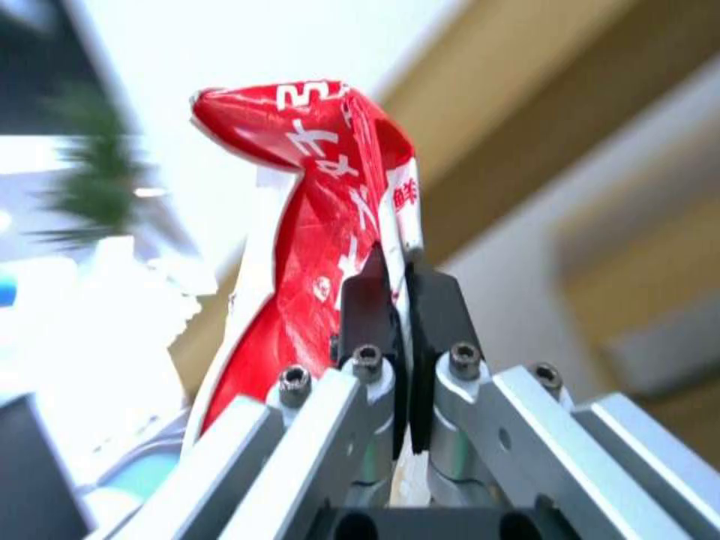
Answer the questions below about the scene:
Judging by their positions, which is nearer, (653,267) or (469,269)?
(653,267)

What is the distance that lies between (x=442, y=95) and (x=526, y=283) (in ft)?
2.398

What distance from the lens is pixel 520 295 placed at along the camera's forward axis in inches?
39.76

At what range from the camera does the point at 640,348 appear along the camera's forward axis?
89.9 centimetres

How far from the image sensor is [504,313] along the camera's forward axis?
1.037 meters

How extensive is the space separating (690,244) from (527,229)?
545mm

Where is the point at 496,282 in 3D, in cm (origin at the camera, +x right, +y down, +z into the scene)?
(38.2, 3.2, 103.3)

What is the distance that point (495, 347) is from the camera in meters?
1.065

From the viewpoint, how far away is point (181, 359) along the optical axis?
67.5cm

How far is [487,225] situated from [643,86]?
0.292 meters

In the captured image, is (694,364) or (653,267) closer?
(653,267)

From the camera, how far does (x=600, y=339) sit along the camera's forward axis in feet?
1.619

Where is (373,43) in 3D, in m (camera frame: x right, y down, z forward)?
(0.031, -0.436, 0.947)

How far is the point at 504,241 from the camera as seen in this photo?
39.47 inches

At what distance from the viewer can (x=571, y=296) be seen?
19.68 inches

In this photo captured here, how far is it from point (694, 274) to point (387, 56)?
757 millimetres

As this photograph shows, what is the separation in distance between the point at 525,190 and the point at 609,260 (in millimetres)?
239

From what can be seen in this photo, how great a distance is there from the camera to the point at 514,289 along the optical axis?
101.5 cm

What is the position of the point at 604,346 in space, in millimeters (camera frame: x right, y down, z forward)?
(330, 81, 492)

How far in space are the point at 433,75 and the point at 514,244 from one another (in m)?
0.701
